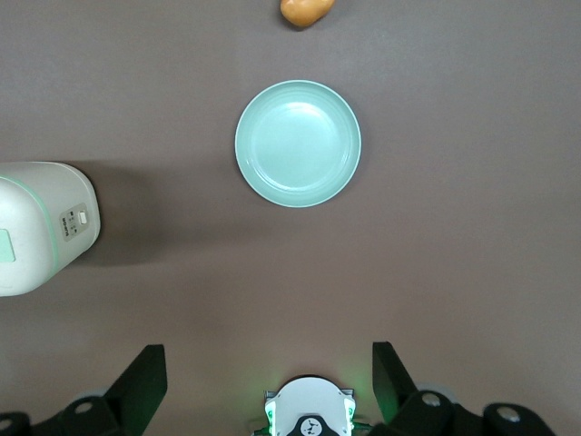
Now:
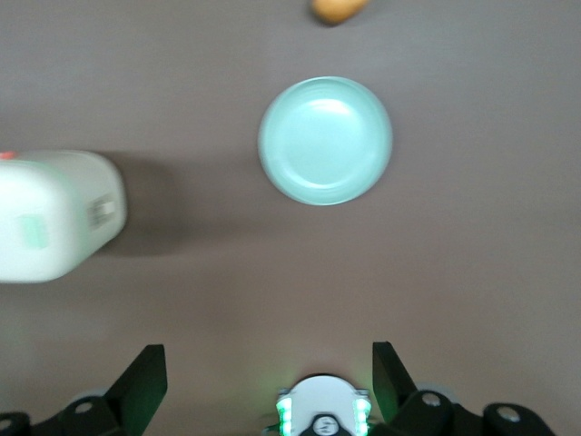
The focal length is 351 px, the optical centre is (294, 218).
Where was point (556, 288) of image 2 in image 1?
[530, 279]
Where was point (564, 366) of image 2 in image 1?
[541, 355]
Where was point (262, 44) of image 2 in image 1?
[232, 49]
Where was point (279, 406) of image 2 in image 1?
[267, 409]
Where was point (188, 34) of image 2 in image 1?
[156, 40]
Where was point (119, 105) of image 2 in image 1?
[89, 114]
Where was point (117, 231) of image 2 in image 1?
[92, 241]
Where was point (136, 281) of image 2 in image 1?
[115, 291]
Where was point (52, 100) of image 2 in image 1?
[19, 110]
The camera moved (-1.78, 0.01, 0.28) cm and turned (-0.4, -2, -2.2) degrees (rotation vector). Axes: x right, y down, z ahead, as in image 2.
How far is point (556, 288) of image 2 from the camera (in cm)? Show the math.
Match in image 1: (530, 279)
Lens distortion: small
Without the rotation = (530, 279) rotated by (0.4, 2, 2.2) degrees = (545, 287)
Parallax in x = 545 - 556 = -11 px
Pixels from centre = 545 - 294 = 251 px
Depth = (focal length * move right - pixels from centre * move ahead) / parallax = (351 * (-1.78) - 251 * 0.28) / (-11) = (-624.78 - 70.28) / (-11) = -695.06 / (-11) = 63.2 cm
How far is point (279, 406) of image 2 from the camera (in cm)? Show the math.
Match in image 1: (267, 409)
Lens distortion: small
Without the rotation = (267, 409) rotated by (0.4, 2, 2.2) degrees = (272, 404)
Parallax in x = 272 - 279 = -7 px, too small to triangulate
Depth by eye ~ 72.2 cm
